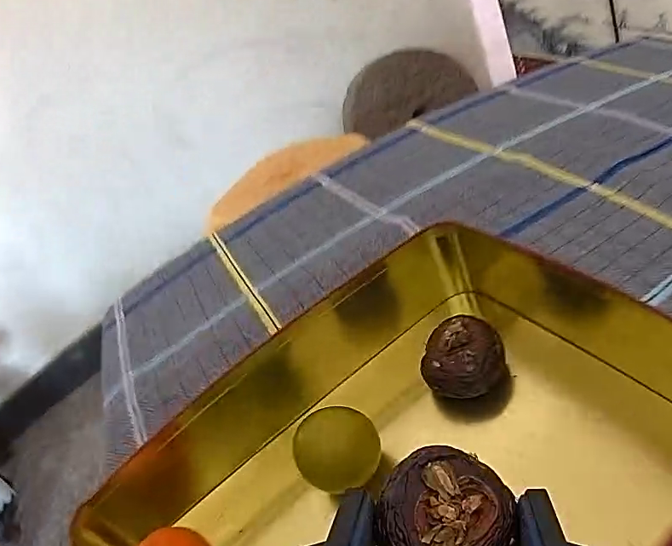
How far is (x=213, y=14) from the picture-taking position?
4.537 ft

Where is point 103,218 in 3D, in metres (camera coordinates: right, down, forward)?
(-0.738, -0.195, 1.544)

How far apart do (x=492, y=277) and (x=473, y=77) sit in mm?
1547

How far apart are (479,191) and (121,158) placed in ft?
4.564

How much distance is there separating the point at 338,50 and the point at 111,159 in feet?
2.475

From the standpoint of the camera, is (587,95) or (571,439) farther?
(587,95)

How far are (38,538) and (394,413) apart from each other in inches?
59.32

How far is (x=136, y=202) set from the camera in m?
1.559

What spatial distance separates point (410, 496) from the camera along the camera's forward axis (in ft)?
0.325

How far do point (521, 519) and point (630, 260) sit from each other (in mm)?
208

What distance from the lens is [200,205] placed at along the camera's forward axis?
163.5 centimetres

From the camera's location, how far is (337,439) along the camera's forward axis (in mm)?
196

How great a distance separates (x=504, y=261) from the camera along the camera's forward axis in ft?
0.739

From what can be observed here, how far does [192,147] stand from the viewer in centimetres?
154.5

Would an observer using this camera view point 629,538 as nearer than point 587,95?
Yes

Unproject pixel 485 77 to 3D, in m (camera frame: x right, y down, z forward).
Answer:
(0.497, -0.716, 1.740)

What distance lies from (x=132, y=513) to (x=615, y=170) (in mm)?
356

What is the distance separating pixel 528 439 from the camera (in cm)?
19.4

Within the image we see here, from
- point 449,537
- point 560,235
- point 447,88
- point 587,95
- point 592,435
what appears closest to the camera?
point 449,537

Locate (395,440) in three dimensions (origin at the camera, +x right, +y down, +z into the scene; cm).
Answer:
(2.5, 7.4, 22.2)

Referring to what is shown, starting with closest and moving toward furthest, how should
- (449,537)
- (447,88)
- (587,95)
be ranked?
1. (449,537)
2. (587,95)
3. (447,88)

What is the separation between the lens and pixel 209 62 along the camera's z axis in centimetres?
144.8

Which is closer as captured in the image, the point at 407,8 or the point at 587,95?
the point at 587,95
